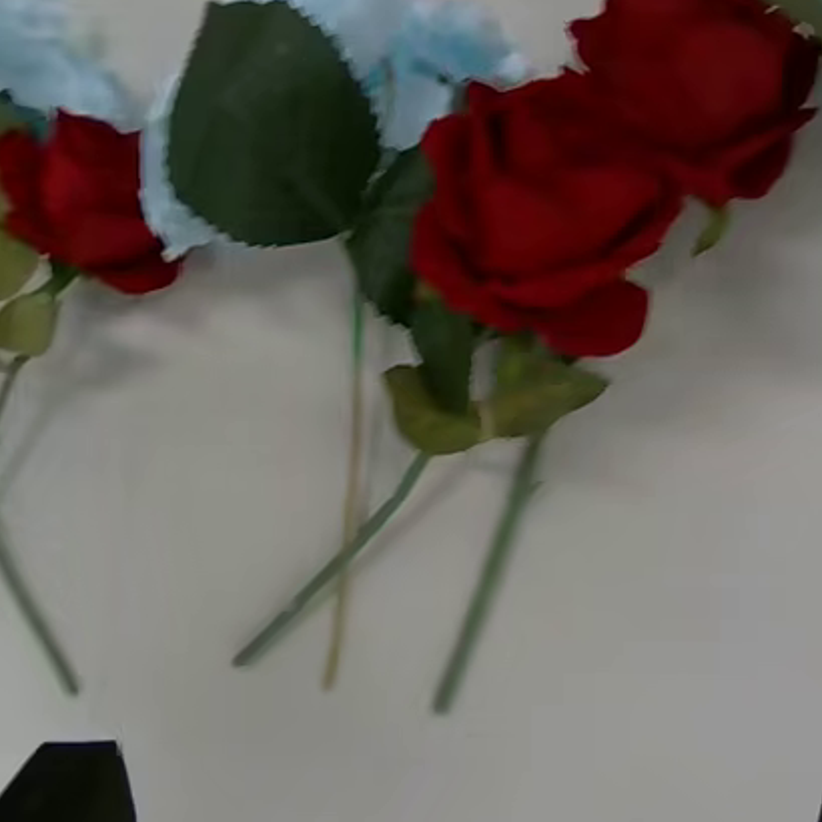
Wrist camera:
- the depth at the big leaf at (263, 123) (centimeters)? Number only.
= 29.2
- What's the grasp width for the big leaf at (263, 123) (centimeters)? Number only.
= 8.0
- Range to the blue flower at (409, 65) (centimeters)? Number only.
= 30.6
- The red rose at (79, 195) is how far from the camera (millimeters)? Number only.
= 342
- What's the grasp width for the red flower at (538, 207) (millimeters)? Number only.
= 81
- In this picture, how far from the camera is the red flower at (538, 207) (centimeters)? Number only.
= 25.7
